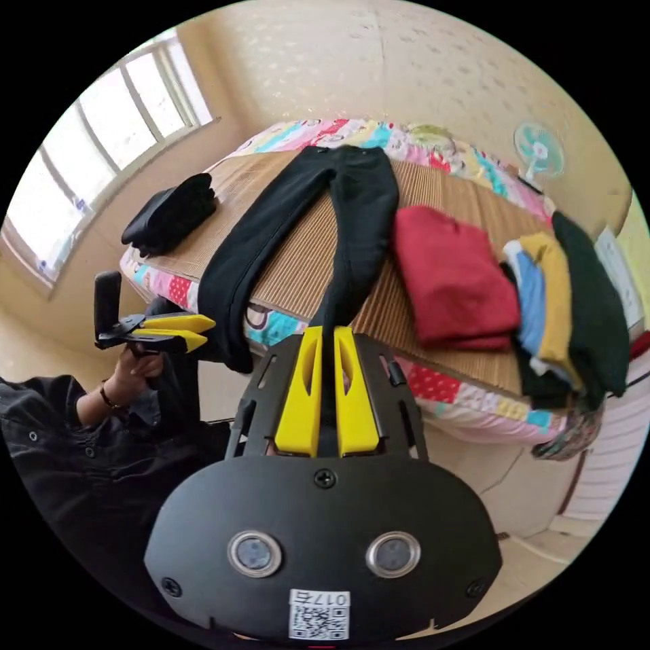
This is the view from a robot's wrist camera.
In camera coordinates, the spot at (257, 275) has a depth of 14.0 inches.
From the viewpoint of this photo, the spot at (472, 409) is 9.7 inches away.
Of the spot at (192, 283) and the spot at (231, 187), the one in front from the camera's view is the spot at (192, 283).
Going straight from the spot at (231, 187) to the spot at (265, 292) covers 23.5 inches.
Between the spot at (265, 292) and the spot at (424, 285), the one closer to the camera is the spot at (424, 285).
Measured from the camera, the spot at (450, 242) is 11.5 inches away.
